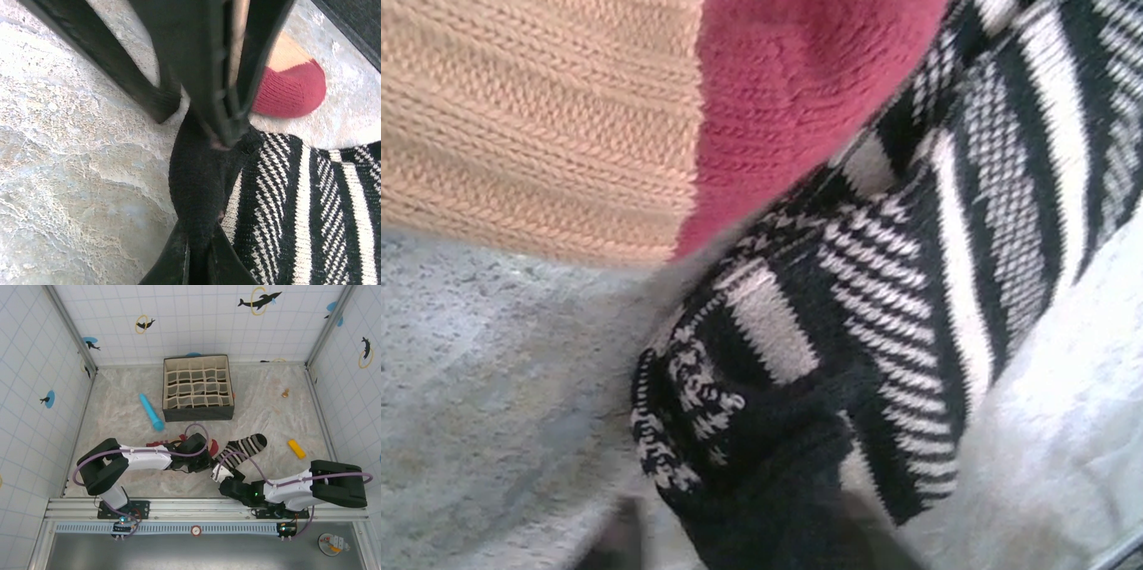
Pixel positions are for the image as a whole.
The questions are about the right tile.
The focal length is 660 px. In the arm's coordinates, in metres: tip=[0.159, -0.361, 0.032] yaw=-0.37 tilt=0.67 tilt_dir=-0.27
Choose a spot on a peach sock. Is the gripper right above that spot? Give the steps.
Peach sock: at (451, 69)
Spot straight below the gripper: (724, 514)
Offset right in the image: about -0.026 m
Offset up in the image: about 0.064 m
Image right, in the arm's axes = (cos(yaw), sin(yaw)) = (cos(-0.37), sin(-0.37)) = (0.932, -0.362)
Image up, in the arm's axes = (-sin(yaw), cos(yaw)) = (0.362, 0.932)
Move = offset right * image right + offset up * image up = -0.026 * (0.932, -0.362) + 0.064 * (0.362, 0.932) = (-0.001, 0.069) m
Goal = tip + move = (0.159, -0.361) + (-0.001, 0.069) = (0.158, -0.292) m
Length of the move = sqrt((-0.001)^2 + 0.069^2) = 0.069 m
Lined up (within 0.02 m)? 0.069 >= 0.02, so no
